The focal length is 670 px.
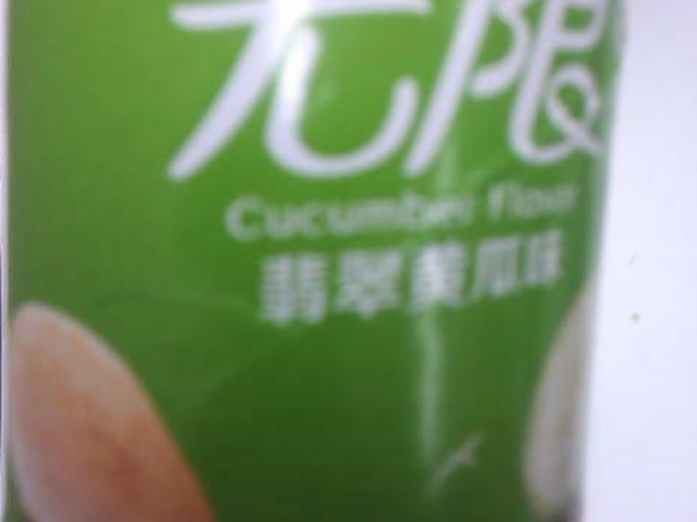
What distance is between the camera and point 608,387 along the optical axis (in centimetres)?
25.7

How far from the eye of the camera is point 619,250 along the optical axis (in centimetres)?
26.0

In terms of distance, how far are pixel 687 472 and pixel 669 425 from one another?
1.9 cm

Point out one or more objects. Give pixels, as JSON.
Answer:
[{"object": "tub", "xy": [299, 272]}]

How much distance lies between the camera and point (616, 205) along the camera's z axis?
261 mm

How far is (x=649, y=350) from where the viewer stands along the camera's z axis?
255 mm

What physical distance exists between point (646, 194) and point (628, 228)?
0.049 feet

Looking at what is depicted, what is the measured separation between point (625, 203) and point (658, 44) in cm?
6.5

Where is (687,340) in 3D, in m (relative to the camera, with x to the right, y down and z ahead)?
(0.131, 0.031, 0.253)

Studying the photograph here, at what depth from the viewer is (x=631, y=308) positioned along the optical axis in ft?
0.845

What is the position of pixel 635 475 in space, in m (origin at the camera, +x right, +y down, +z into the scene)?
(0.111, 0.083, 0.254)

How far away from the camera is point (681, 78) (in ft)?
0.850

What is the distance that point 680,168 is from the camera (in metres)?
0.257

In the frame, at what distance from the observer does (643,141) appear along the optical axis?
10.26 inches

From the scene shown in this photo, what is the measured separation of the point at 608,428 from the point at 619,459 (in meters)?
0.012
